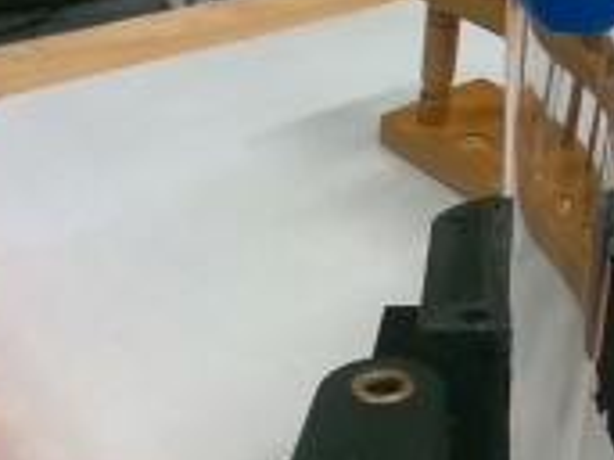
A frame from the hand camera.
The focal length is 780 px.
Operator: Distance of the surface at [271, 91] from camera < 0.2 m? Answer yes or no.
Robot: no
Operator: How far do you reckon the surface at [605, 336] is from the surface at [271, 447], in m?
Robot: ~0.164 m
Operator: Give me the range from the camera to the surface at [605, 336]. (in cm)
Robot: That's 8.6 cm.
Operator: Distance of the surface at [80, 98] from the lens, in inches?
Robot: It's about 15.7 in away.
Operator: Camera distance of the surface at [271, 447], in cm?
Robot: Approximately 23.5 cm.
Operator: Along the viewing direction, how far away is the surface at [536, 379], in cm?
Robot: That's 8.6 cm.
